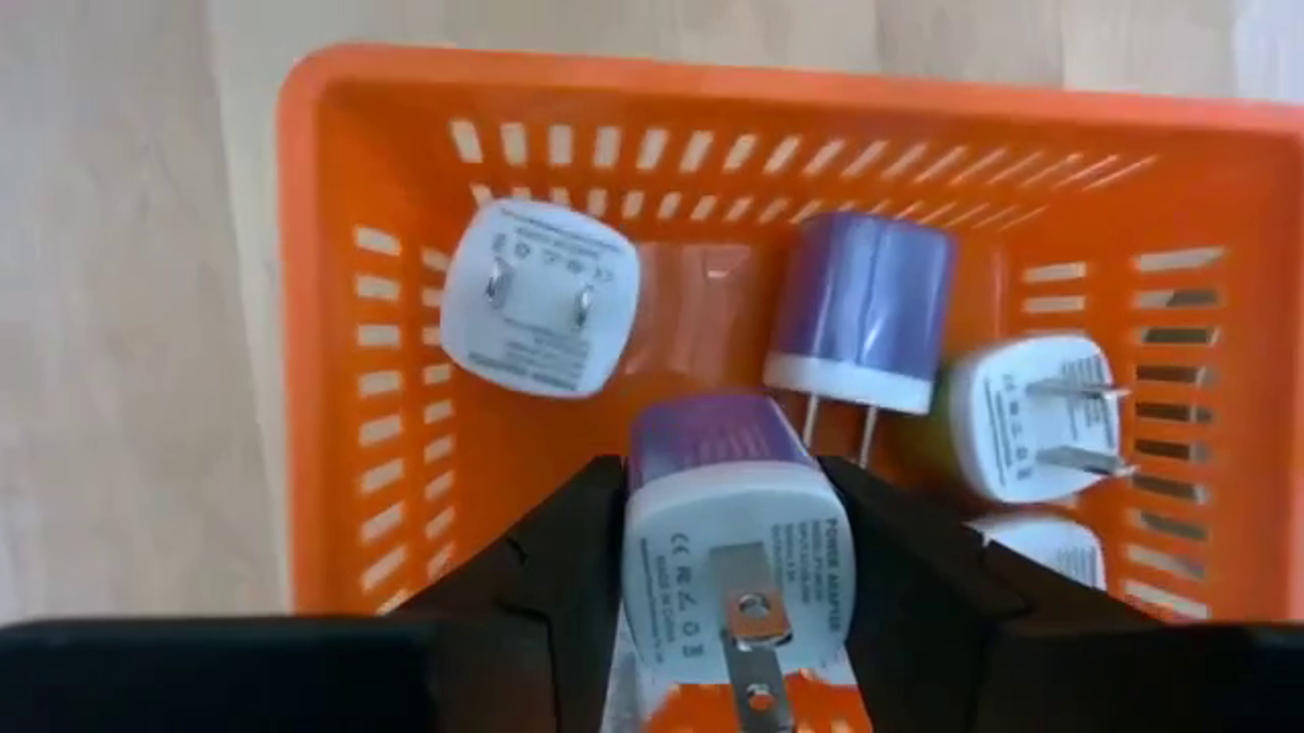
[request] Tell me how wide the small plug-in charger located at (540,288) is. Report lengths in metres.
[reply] 0.032
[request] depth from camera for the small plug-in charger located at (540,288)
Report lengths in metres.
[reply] 0.111
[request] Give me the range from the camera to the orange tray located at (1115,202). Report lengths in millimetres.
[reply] 130
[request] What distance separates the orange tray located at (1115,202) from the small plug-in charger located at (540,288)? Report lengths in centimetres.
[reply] 11.4
